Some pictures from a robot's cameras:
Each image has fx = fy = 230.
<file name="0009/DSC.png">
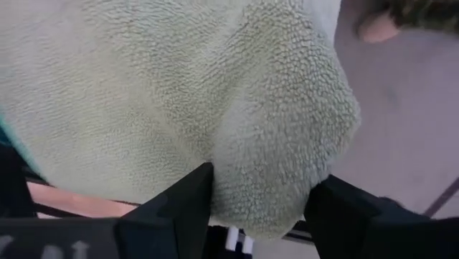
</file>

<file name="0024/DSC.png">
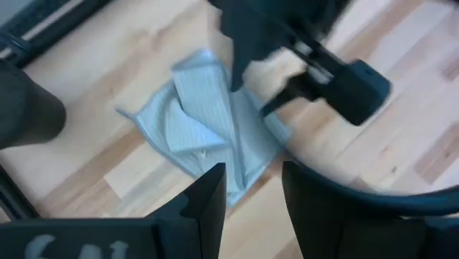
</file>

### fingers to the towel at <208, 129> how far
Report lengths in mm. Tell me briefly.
Distance from the fingertips to the towel at <208, 129>: 264 millimetres.

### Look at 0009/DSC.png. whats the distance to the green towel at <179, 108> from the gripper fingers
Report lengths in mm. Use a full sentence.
The separation between the fingertips and the green towel at <179, 108> measures 46 millimetres.

